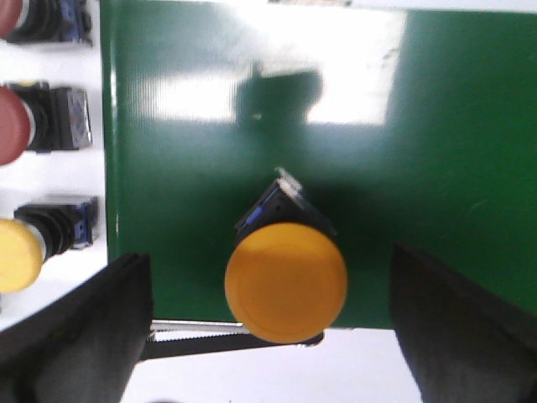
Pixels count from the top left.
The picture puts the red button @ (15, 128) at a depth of 191 mm.
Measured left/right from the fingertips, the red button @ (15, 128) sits 115 mm left.
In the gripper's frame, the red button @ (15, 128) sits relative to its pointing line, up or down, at 29 mm up.
